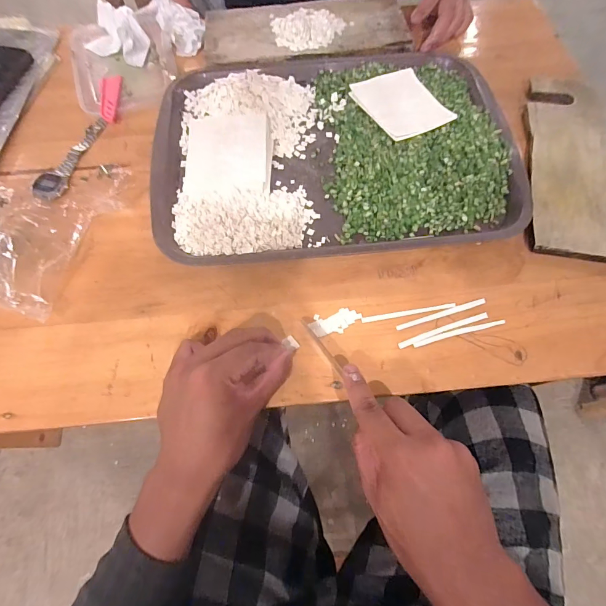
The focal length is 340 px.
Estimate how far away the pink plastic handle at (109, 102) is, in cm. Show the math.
Endpoints: (113, 75), (107, 123)
Physical size ~ 6.4 cm
Size in pixels = sqrt((113 - 107)**2 + (123 - 75)**2) = 48 px
Depth = focal length * physical size / size in pixels = 340 * 6.4 / 48 = 45.3 cm
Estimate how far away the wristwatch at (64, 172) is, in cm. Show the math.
Endpoints: (34, 196), (106, 124)
Physical size ~ 12.5 cm
Size in pixels = sqrt((106 - 34)**2 + (196 - 124)**2) = 102 px
Depth = focal length * physical size / size in pixels = 340 * 12.5 / 102 = 41.7 cm
